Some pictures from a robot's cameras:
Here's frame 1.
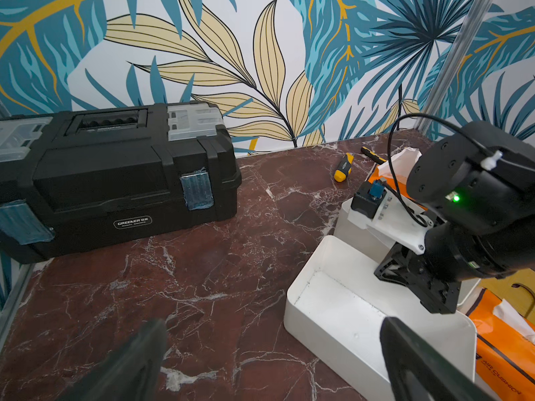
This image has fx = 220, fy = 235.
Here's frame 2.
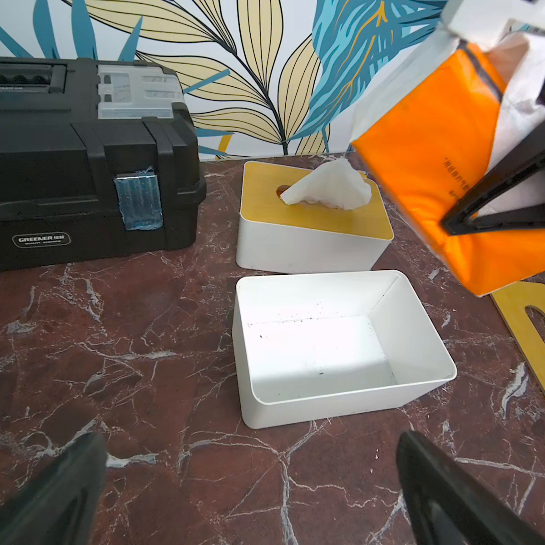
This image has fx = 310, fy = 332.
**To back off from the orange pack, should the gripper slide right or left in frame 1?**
left

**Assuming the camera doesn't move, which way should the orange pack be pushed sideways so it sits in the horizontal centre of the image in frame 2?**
left

